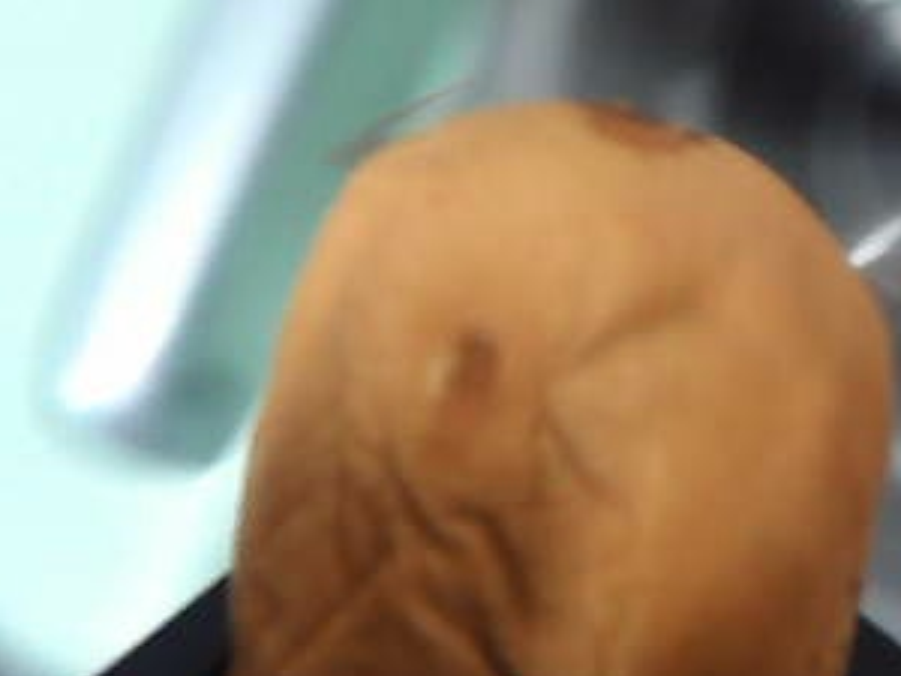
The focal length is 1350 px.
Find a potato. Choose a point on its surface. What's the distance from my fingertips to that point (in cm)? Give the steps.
Where the fingertips would meet: at (509, 606), depth: about 12.3 cm
Potato: at (572, 443), depth: about 8.1 cm
Forward = object depth - fingertip depth = 8.1 - 12.3 = -4.2 cm
Right of the fingertips: about 0.3 cm
Down from the fingertips: about -2.0 cm
Straight-line distance = sqrt(forward^2 + right^2 + down^2) = sqrt((-4.2)^2 + 0.3^2 + (-2.0)^2) = 4.7 cm
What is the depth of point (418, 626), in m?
0.082
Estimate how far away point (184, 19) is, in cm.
25.0
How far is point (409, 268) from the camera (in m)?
0.088
